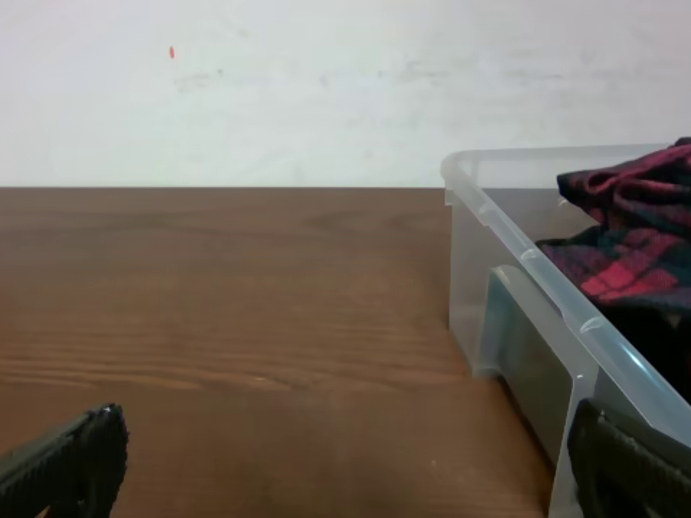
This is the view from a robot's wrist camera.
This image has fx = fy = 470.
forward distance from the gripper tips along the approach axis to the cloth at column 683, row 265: 5.3in.
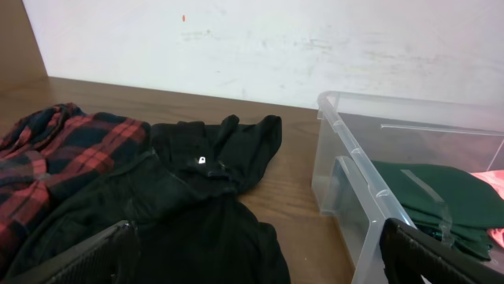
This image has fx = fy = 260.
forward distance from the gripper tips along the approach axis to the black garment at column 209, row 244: 3.4in.
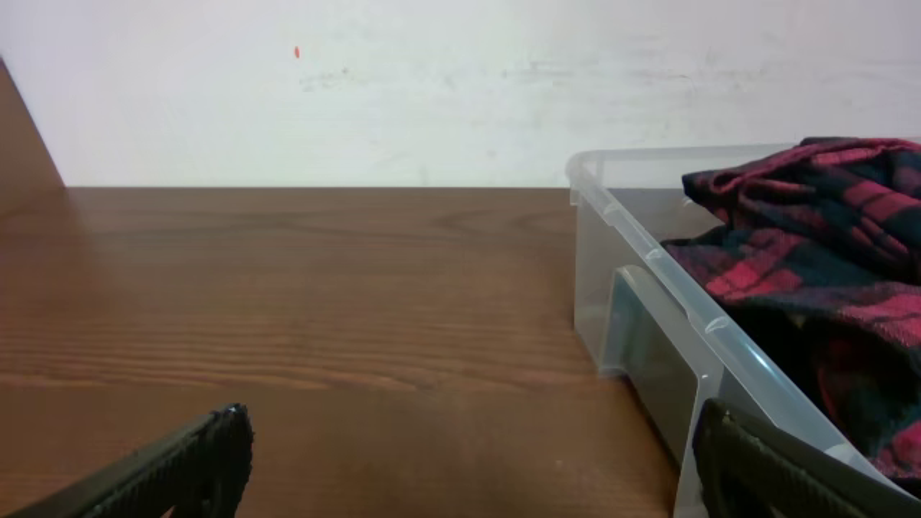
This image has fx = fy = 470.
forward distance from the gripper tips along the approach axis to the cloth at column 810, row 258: 5.5in.
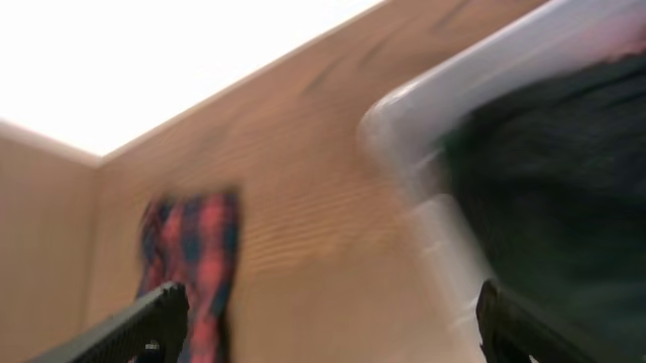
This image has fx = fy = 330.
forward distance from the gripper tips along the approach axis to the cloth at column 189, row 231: 12.4in.
